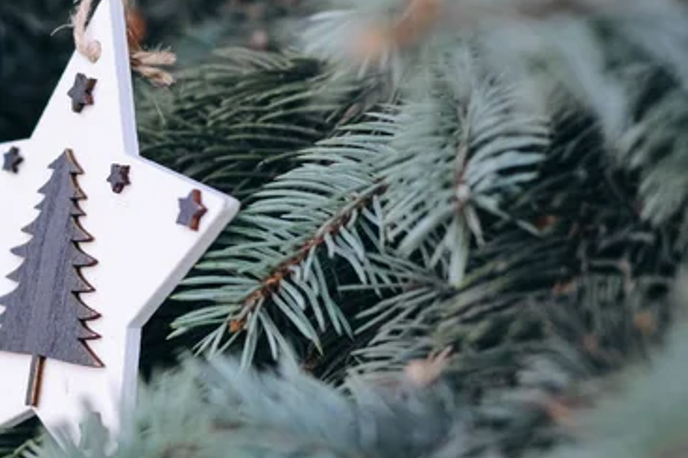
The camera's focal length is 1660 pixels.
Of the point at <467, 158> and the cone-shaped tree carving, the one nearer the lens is the point at <467, 158>.
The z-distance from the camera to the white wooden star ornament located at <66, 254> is 363 mm.
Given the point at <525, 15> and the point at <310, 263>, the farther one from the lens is the point at <310, 263>.
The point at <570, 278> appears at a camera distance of 302 mm.
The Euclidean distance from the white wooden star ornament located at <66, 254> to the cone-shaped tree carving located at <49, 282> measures 7 mm.
